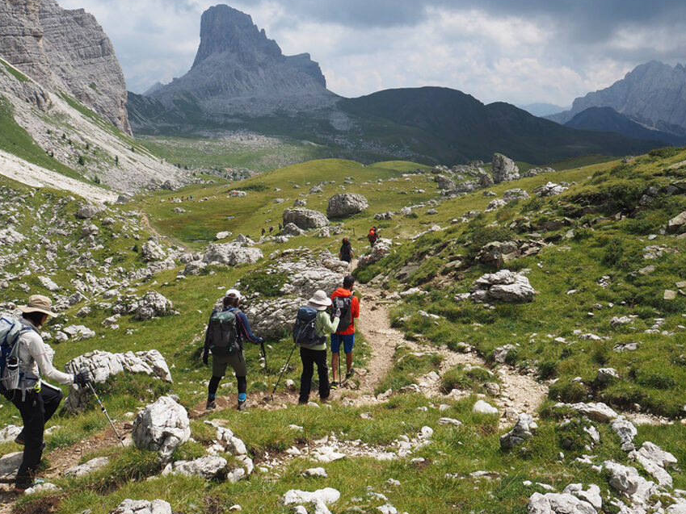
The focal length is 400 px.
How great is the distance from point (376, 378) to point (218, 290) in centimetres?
2000

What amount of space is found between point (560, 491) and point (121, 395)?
15012mm

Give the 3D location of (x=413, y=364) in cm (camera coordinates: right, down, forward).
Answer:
(311, 485, 1805)

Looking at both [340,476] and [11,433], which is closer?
[340,476]

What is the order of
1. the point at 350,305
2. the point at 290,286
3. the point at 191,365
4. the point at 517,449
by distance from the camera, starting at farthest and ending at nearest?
1. the point at 290,286
2. the point at 191,365
3. the point at 350,305
4. the point at 517,449

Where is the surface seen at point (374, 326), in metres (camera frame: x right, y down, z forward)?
(1.85, 4.23, 24.18)

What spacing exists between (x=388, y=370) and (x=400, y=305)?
838 centimetres

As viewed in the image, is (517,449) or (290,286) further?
(290,286)

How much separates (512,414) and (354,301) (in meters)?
7.06

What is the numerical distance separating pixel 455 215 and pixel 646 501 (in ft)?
169

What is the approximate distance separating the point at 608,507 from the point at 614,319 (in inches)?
469

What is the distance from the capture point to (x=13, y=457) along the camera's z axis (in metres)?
9.18

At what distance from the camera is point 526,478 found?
916 centimetres

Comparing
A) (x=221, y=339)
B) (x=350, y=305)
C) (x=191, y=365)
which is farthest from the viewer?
(x=191, y=365)

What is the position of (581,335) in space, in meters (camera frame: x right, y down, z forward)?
(10.05, 3.37, 17.62)

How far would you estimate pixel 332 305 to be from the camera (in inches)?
649

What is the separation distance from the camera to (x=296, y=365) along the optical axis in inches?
758

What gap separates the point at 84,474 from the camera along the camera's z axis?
8631 mm

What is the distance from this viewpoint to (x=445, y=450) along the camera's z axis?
10.9 metres

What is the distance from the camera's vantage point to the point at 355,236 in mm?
54506

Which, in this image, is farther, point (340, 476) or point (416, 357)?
point (416, 357)

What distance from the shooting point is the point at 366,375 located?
18228 mm

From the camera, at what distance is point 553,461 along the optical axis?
9.94 m
